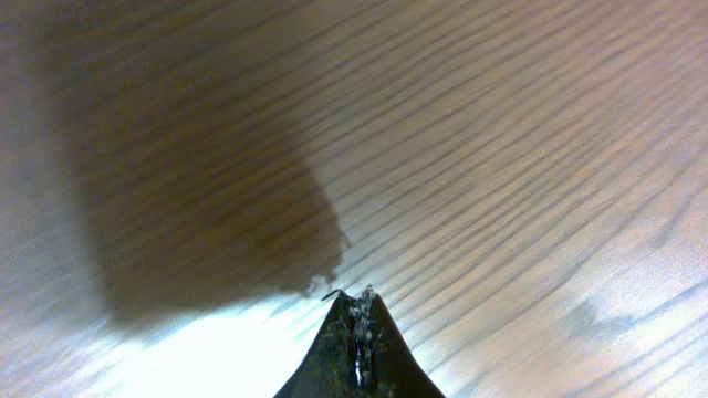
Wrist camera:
### The surface at (276, 55) vs the surface at (573, 159), which is nearer the lens?
The surface at (276, 55)

### The surface at (689, 251) vs the surface at (287, 280), which is nearer the lens?
The surface at (287, 280)

### How far apart are the surface at (287, 280) and the surface at (340, 66) in real space, point to point?
6.2 cm

